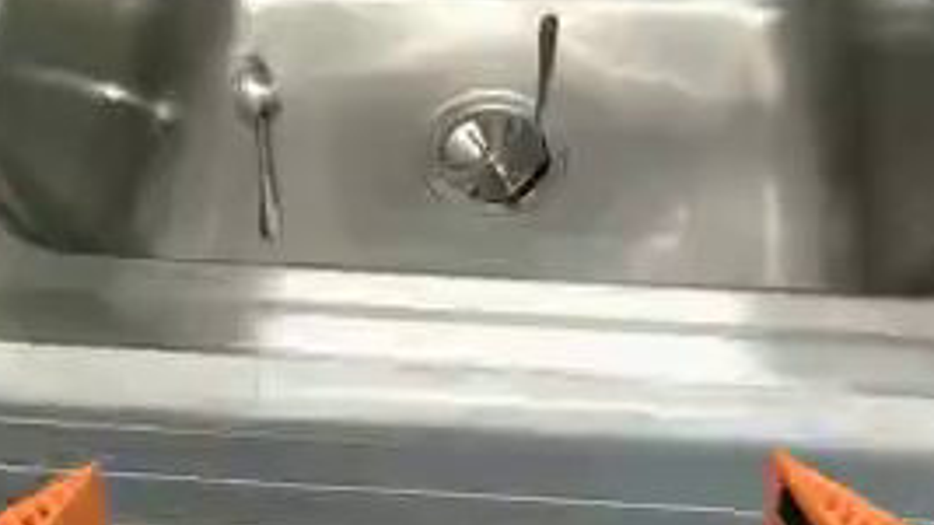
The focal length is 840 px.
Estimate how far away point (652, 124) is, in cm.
64.8
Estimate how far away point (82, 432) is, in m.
0.387
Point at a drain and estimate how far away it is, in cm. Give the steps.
Location: (494, 155)
Opposite edges: (435, 150), (550, 150)
Size in the image = 550 − 435 = 115 px
Actual size ≈ 8.8 cm
Depth = focal length × actual size ÷ size in the image = 840 × 8.8 ÷ 115 = 64.3 cm
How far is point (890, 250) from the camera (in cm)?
49.8
